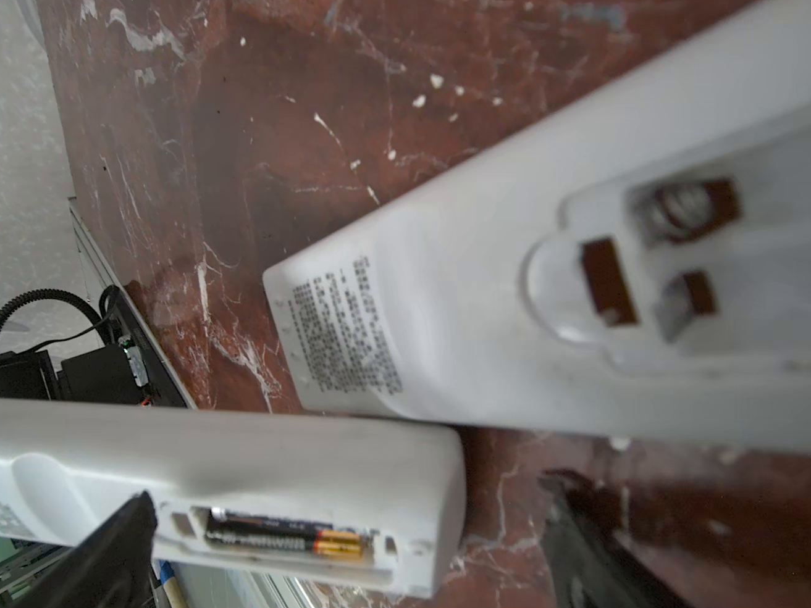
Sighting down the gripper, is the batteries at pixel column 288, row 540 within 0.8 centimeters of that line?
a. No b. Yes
a.
